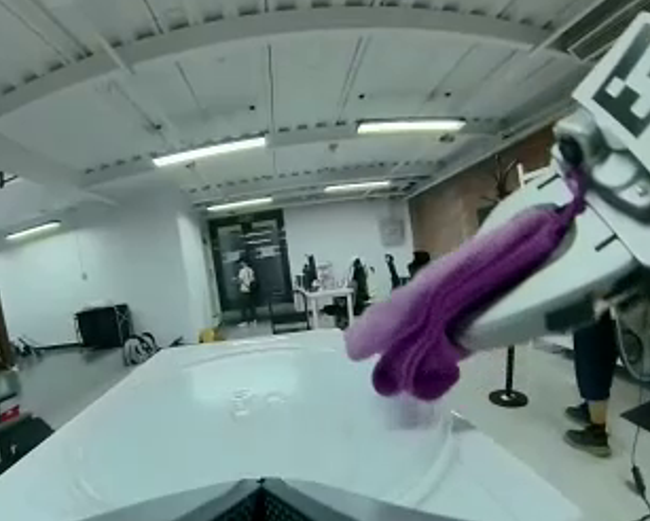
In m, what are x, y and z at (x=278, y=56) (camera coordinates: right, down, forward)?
(-0.328, -1.755, 2.586)

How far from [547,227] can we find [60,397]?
13.981ft

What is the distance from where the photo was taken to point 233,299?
16.770ft

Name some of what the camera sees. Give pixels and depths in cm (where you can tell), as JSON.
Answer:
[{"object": "plate", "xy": [259, 422]}, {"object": "cloth", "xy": [443, 306], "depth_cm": 17.8}]

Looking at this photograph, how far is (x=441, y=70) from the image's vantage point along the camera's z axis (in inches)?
123.53

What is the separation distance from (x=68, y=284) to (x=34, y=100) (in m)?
3.540

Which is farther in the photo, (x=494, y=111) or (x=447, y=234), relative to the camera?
(x=447, y=234)

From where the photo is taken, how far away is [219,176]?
4.919m

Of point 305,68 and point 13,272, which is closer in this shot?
point 305,68

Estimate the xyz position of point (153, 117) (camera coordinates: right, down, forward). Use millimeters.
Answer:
(-1709, -1579, 3012)

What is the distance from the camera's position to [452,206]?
5.809 meters

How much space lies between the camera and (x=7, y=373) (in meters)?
3.166

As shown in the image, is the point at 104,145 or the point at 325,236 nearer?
the point at 104,145

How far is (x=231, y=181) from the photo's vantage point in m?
5.068

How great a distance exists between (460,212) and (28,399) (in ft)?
23.173

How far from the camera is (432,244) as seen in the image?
580.0 cm

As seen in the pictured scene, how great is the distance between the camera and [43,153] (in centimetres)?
280.9

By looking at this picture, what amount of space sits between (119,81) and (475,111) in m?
4.107
